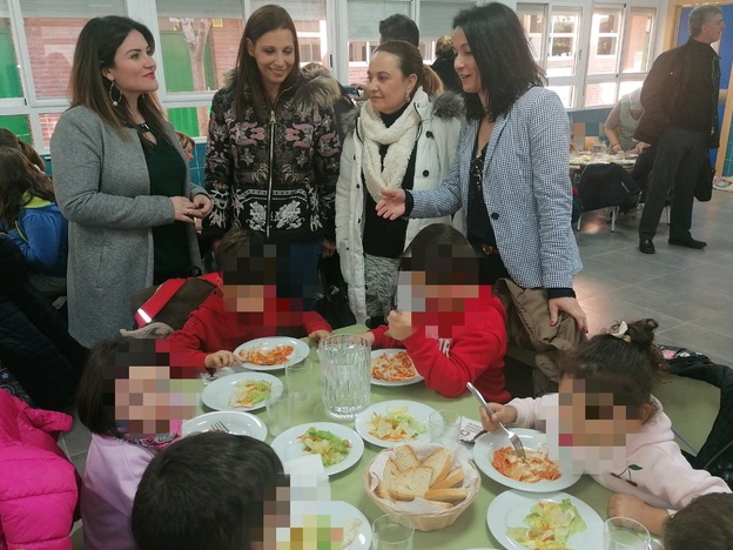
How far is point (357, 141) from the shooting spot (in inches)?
95.5

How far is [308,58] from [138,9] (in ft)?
5.81

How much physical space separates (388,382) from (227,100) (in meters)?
1.40

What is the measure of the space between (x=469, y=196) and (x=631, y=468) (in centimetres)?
108

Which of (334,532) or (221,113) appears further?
(221,113)

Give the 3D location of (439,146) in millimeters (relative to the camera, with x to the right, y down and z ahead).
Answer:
(290, -507, 2374)

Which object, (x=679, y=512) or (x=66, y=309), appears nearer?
(x=679, y=512)

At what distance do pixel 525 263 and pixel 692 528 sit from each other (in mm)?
1194

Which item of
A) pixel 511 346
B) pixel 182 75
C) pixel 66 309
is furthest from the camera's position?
pixel 182 75

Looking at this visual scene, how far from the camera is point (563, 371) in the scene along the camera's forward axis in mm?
1464

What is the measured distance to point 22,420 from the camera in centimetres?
141

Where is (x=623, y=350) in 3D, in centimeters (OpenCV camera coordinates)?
(59, 17, 136)

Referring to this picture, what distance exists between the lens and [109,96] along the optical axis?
7.13ft

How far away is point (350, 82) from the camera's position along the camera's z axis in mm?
6639

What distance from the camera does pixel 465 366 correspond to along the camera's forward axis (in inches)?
66.9

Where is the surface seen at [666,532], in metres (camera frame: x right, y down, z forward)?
(0.44, 0.38, 0.86)

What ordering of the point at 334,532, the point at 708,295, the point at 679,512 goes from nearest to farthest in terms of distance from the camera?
the point at 679,512 → the point at 334,532 → the point at 708,295

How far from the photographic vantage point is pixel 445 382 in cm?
164

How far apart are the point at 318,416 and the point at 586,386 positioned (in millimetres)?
696

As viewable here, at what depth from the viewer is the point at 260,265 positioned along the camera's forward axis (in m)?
2.03

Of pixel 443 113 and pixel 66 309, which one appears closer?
pixel 443 113

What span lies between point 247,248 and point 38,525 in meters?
1.13

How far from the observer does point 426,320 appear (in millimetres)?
1732
